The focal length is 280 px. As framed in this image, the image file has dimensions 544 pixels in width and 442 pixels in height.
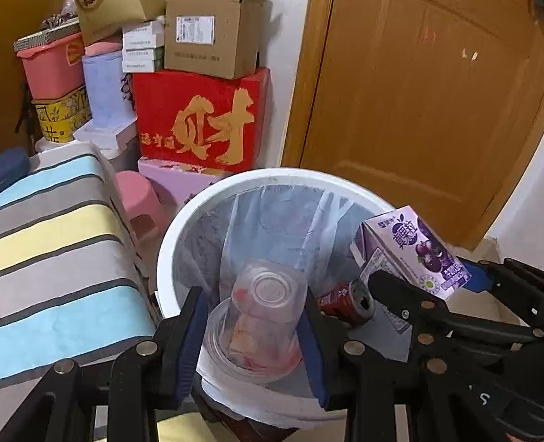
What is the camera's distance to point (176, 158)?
0.86 m

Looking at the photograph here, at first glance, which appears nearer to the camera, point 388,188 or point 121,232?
point 121,232

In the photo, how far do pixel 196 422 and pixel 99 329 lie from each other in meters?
0.09

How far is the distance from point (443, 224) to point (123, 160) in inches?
46.33

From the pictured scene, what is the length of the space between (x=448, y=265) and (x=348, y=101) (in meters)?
0.73

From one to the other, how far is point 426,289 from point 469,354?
0.192 ft

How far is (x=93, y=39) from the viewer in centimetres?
60.0

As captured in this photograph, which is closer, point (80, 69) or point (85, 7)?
point (85, 7)

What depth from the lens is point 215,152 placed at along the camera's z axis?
32.47 inches

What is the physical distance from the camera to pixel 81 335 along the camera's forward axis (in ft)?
0.47

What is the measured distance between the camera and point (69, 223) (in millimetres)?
209

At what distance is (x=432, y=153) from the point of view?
79.8 centimetres

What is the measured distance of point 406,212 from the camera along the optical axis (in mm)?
176

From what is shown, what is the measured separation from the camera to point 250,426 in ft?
1.03

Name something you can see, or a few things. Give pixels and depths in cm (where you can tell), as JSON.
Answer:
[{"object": "crushed red drink can", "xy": [342, 299], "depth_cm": 28.5}, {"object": "stacked clear plastic cups", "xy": [262, 317]}, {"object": "wooden door", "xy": [431, 81], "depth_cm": 64.6}]

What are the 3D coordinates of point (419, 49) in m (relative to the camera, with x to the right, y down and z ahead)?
(0.414, -0.466, 0.596)

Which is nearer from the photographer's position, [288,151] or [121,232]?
[121,232]

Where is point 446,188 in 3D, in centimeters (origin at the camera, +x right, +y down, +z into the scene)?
(62.0, -11.2, 86.4)
